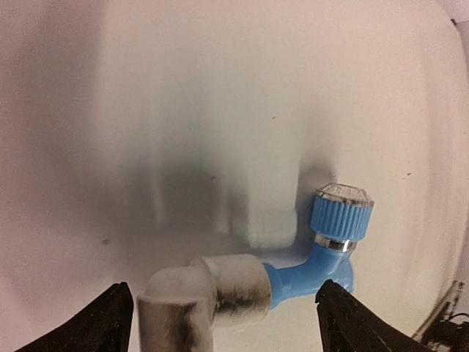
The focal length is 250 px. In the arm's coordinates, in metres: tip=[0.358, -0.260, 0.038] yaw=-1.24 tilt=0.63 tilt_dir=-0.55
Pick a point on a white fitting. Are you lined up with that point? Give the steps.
White fitting: at (223, 290)
Spot straight below the gripper: (225, 294)
Offset right in the image ≈ 0.000 m
Offset up in the image ≈ 0.002 m
Image right, in the arm's axes = (cos(yaw), sin(yaw)) = (cos(-1.24), sin(-1.24)) = (0.325, -0.946)
Image up, in the arm's axes = (-sin(yaw), cos(yaw)) = (0.946, 0.325)
Move = offset right · image right + offset up · image up = 0.000 · (0.325, -0.946) + 0.002 · (0.946, 0.325) = (0.002, 0.001) m
New position = tip + move = (0.358, -0.260) + (0.002, 0.001) = (0.360, -0.259) m
Length of the move = √(0.002² + 0.001²) = 0.002 m
Lined up (within 0.02 m)? 0.002 < 0.02, so yes
